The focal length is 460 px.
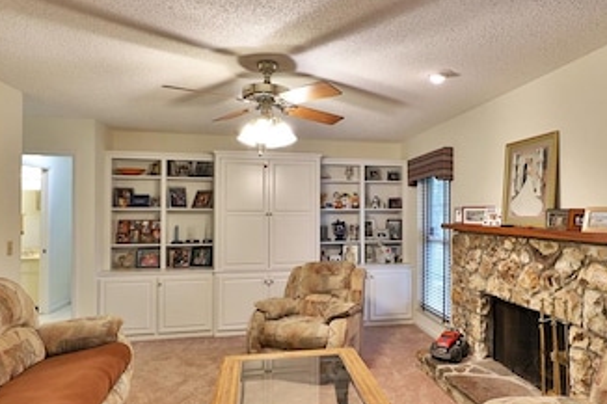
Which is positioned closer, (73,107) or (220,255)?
(73,107)

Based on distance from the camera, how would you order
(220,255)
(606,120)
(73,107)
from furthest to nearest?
(220,255)
(73,107)
(606,120)

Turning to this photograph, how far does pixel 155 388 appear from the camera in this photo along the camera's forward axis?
12.8 ft

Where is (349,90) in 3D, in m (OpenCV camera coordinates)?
(0.38, -0.87, 3.60)

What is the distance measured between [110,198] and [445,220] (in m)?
3.82

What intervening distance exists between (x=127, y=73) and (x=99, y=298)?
2916mm

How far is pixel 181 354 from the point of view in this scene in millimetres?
4764

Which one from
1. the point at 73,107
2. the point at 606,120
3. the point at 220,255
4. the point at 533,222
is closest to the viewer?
the point at 606,120

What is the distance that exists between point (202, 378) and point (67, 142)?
2.85 metres

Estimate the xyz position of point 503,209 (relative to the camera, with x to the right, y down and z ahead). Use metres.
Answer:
(1.62, 0.06, 3.54)

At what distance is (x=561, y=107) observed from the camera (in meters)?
2.88

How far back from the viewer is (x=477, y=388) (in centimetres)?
314

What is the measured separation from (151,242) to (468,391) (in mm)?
3997

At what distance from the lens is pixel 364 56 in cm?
284

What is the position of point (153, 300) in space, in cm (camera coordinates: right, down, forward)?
(-161, 110, 542)

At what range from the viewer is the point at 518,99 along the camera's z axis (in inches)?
133

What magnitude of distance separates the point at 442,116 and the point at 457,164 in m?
0.50

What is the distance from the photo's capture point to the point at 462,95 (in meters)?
3.65

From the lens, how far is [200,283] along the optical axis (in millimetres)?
5515

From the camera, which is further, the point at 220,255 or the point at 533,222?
the point at 220,255

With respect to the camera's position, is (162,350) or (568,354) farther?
(162,350)

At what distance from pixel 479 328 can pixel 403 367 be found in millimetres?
786

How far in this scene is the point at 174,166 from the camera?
575 cm
